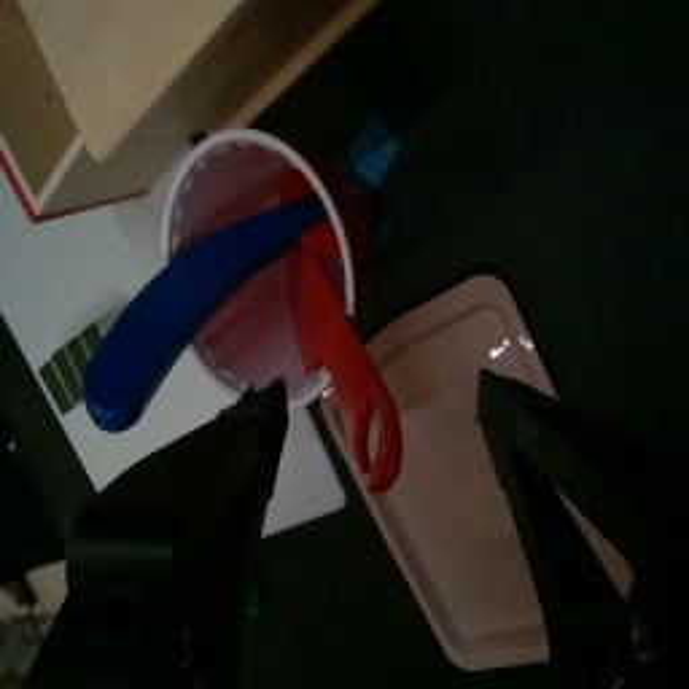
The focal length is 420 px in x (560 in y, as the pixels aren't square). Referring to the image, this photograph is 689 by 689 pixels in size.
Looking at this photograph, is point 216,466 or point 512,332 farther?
point 512,332

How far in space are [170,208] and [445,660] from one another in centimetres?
34.9

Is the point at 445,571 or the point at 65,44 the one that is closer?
the point at 65,44

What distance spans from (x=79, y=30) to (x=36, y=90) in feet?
0.362

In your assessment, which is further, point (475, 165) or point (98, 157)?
point (475, 165)

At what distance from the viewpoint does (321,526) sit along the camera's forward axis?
14.30 inches

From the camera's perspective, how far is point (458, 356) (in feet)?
0.926

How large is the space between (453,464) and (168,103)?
0.815ft

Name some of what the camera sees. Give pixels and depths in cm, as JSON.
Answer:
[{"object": "blue knife", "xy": [184, 310], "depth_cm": 18.6}, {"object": "red knife", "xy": [343, 364], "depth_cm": 16.4}]

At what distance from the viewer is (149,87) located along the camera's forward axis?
0.183m

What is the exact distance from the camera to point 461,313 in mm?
270

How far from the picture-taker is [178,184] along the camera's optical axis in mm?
188

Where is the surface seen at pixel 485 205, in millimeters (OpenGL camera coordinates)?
(83, 63, -253)

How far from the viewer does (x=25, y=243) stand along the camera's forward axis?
373 millimetres

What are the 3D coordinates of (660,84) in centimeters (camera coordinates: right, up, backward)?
(16.0, 9.9, -21.2)

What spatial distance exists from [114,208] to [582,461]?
0.356 metres

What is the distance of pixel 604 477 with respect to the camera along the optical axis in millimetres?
80

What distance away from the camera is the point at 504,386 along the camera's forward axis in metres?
0.125
